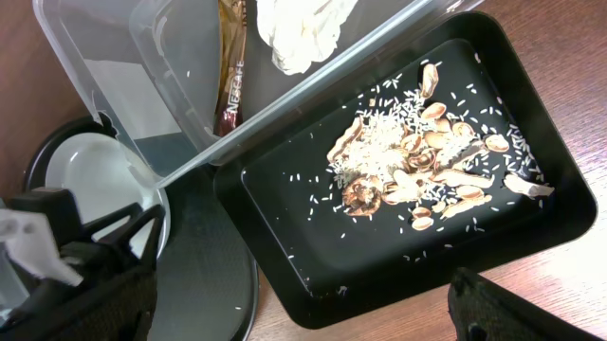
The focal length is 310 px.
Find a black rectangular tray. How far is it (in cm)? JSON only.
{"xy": [338, 276], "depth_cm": 32.8}
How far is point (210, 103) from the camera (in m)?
0.327
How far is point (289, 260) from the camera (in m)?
0.340
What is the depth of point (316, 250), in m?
0.329
